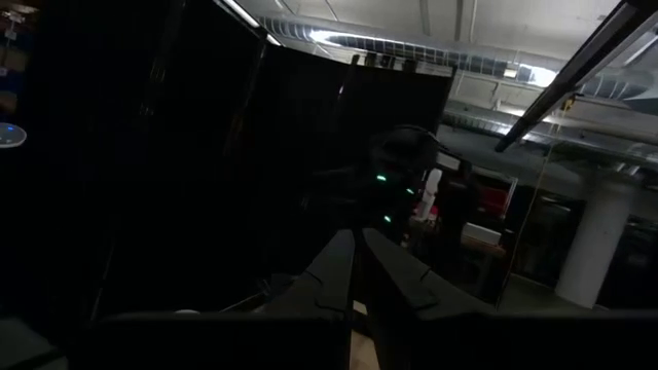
Input: What depth would a depth sensor at the camera report for the surface at (x=626, y=35)? Answer in feet. Just the number.
Output: 5.0
Input: ok so the surface at (x=627, y=117) and the surface at (x=508, y=185), which one is further away from the camera in this shot
Output: surface at (x=508, y=185)
Input: How far apart are the surface at (x=507, y=138) and the surface at (x=546, y=171) in real space, point to point? Answer in feet. Just the number.
Output: 2.5
Input: How far does the camera sit from the surface at (x=507, y=138)? Answer in feet. Just the number.
Output: 12.9
Input: What is the distance between the camera and the surface at (x=546, y=171)? Answer in feet. Just the number.
Output: 13.6
Input: Depth reading at the surface at (x=613, y=232)? Answer in feet. Just the number.
Output: 12.8
Input: Can you tell if the surface at (x=599, y=242) is more than 7 ft away from the camera? (Y/N)
Output: Y
